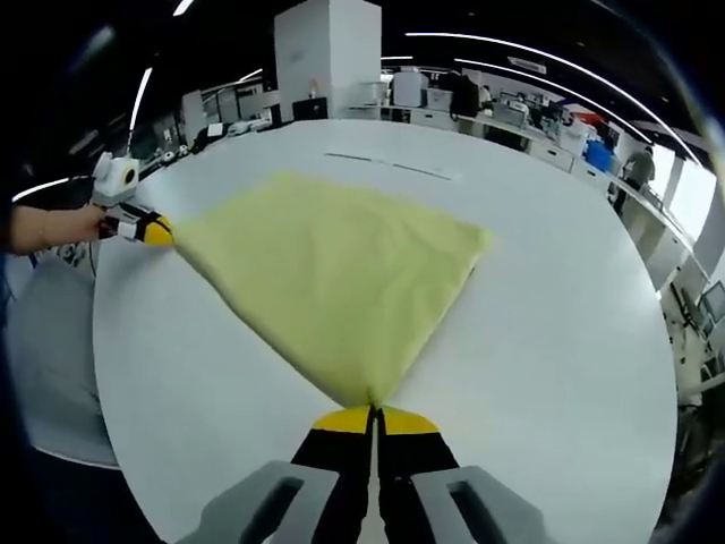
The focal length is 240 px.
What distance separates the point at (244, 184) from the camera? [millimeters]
383 millimeters
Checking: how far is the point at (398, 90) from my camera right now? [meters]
1.722 meters
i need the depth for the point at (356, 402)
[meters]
0.131 meters
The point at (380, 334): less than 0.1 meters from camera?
No
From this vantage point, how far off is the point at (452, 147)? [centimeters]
55.2 centimeters
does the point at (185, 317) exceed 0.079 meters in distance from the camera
Yes
